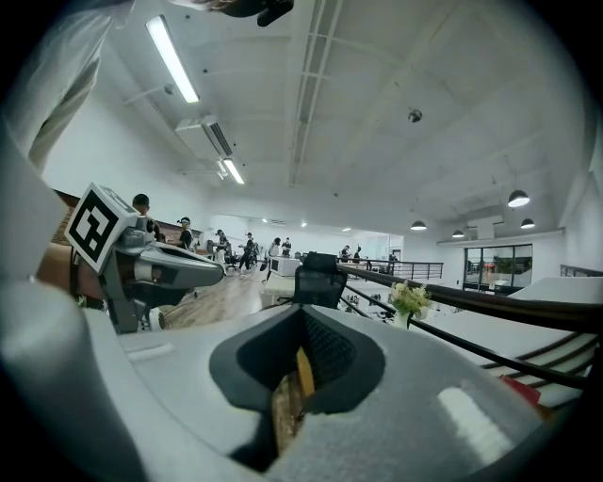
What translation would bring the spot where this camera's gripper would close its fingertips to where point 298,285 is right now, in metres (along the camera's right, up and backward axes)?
(-0.031, -0.430, -1.253)

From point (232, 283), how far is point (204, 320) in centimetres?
209.0

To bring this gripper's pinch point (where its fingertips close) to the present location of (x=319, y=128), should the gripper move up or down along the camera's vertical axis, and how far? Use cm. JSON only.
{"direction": "up", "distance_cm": 212.6}

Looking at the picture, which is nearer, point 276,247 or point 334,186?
point 276,247

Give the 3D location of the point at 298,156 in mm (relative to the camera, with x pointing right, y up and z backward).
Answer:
(-91, 1881, -3092)

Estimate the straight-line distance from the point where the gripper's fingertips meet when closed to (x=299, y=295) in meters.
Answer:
1.324

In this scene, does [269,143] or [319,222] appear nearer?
[269,143]

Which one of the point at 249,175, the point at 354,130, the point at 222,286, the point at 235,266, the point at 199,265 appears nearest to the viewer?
the point at 199,265

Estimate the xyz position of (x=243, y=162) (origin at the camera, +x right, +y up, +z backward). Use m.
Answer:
(-1.569, 1.998, -3.421)

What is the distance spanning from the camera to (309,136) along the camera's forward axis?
101.59 inches

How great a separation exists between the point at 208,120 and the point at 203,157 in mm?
997

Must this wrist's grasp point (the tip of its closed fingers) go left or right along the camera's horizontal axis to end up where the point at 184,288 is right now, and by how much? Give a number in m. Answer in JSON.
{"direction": "left", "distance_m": 0.129}

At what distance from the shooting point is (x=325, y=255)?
4.382ft

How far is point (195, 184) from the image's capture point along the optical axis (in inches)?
137.87

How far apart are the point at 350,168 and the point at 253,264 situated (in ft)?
14.811

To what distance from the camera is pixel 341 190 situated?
172.93 inches

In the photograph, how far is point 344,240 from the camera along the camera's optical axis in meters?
4.951

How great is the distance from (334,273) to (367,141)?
9.204ft

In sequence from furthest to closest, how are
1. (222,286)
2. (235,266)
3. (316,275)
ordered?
(235,266) > (222,286) > (316,275)

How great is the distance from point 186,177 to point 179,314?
3.423 meters

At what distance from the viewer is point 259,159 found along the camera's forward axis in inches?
130.77

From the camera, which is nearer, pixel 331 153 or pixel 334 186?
pixel 331 153

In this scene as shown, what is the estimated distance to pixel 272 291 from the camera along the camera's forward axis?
131.9 centimetres

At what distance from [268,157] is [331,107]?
192.6 centimetres

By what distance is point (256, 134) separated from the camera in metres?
2.481

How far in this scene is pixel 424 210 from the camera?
4322 millimetres

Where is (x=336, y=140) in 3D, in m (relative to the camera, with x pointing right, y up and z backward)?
(0.726, 2.012, -2.614)
